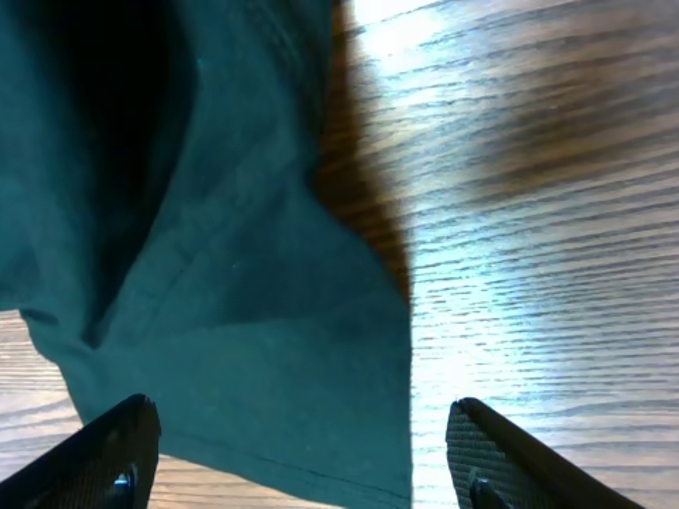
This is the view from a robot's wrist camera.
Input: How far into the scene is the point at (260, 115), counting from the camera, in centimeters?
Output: The depth is 12.7 cm.
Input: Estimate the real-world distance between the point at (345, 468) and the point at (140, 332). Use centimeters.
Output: My estimate is 10.1 cm.
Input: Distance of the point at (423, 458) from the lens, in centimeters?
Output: Its depth is about 17.9 cm.
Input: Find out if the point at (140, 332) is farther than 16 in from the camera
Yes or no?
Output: no
